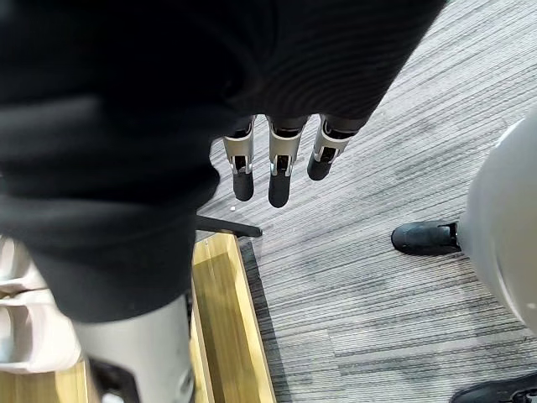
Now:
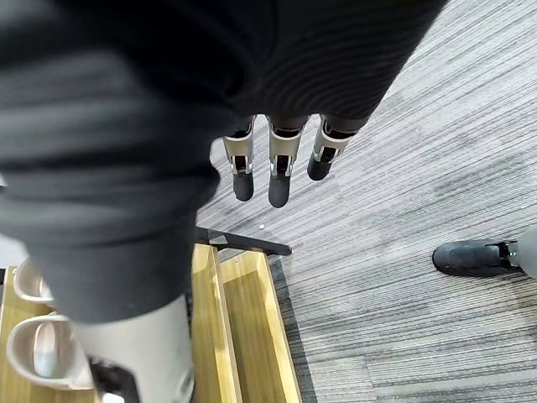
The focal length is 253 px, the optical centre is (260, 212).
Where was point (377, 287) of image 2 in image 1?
[342, 266]
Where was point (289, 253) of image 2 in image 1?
[260, 235]
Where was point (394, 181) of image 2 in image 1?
[360, 165]
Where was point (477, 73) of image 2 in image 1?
[439, 59]
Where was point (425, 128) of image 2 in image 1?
[390, 112]
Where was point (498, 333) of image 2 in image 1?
[447, 305]
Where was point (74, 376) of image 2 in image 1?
[31, 360]
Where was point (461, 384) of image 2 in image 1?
[412, 352]
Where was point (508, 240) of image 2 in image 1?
[458, 221]
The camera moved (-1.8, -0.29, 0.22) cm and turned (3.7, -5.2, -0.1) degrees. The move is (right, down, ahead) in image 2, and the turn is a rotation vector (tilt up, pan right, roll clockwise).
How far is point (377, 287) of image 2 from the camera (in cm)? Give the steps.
Same point in image 1: (342, 266)
Lens distortion: small
Without the rotation = (342, 266) rotated by (-3.7, 5.2, 0.1) degrees = (370, 286)
Shift in x = 370 − 377 = -7 px, too small to triangulate
Estimated depth ≈ 56.3 cm
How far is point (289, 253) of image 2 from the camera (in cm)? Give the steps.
Same point in image 1: (260, 235)
Lens distortion: small
Without the rotation = (260, 235) rotated by (-3.7, 5.2, 0.1) degrees = (283, 252)
Shift in x = 283 − 289 = -6 px, too small to triangulate
Estimated depth ≈ 70.2 cm
